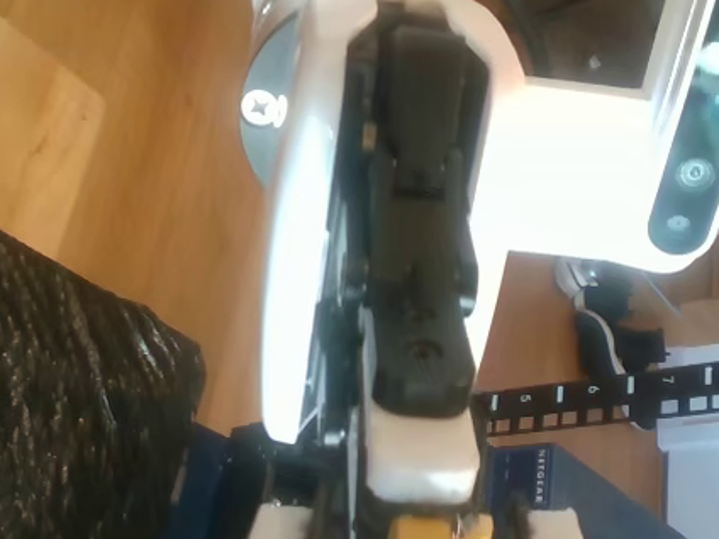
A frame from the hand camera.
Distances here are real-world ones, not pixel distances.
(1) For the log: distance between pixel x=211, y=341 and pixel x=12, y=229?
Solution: 1.297 meters.
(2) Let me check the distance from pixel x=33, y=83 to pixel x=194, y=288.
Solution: 1.244 meters.
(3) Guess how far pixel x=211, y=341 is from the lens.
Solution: 1.995 meters.
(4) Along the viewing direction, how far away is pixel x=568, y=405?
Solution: 0.618 meters.
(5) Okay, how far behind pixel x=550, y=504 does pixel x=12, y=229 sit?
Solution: 0.133 meters.
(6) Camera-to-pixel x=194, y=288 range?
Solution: 1.981 meters.
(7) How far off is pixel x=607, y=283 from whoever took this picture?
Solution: 3.300 meters.
